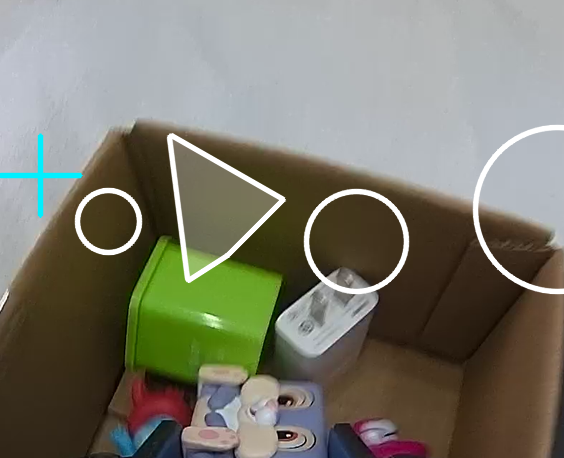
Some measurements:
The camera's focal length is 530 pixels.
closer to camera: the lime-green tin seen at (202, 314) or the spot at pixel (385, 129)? The lime-green tin seen at (202, 314) is nearer the lens.
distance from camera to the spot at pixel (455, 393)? It's about 21.4 cm away.
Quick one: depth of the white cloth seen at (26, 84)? It's 35.0 cm away.
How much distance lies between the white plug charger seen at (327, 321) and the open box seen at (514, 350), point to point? Around 6.7 cm.
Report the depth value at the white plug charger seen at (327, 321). The camera is 18.7 cm from the white plug charger seen at (327, 321).
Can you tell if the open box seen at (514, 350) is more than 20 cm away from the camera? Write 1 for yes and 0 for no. 0
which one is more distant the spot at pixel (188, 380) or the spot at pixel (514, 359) The spot at pixel (188, 380) is the more distant one.
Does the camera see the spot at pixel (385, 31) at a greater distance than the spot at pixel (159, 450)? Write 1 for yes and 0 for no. 1
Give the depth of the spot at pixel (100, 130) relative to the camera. That's 31.9 cm.
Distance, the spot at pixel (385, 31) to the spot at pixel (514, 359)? About 29.9 cm, straight-line.
